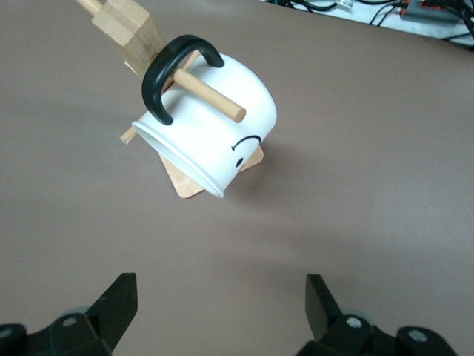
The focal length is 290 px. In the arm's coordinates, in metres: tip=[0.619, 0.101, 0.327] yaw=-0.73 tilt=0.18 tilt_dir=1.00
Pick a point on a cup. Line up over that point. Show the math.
Cup: pixel (208, 146)
Going straight down, the gripper lands at: (239, 234)
Offset right in the picture ≈ -0.011 m
Offset up in the picture ≈ 0.091 m
Picture right, in the arm's axes = (cos(yaw), sin(yaw)) = (cos(-0.73), sin(-0.73)) = (0.745, -0.667)
Picture up, in the arm's axes = (-sin(yaw), cos(yaw)) = (0.667, 0.745)
Move = offset right * picture right + offset up * picture up = -0.011 * (0.745, -0.667) + 0.091 * (0.667, 0.745) = (0.053, 0.075) m
New position = tip + move = (0.619, 0.101) + (0.053, 0.075) = (0.672, 0.176) m
Distance to move = sqrt(0.053^2 + 0.075^2) = 0.092 m
Lined up already (within 0.02 m)? 0.092 >= 0.02, so no
